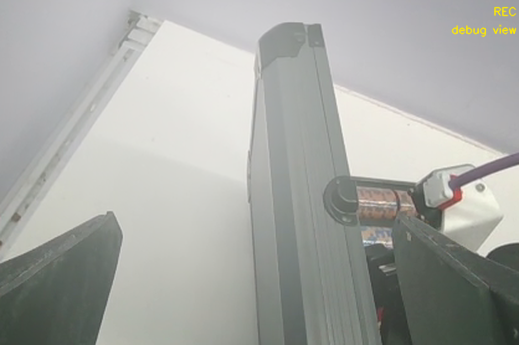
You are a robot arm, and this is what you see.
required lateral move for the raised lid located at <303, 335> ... Right
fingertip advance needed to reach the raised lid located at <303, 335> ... 0.8 cm
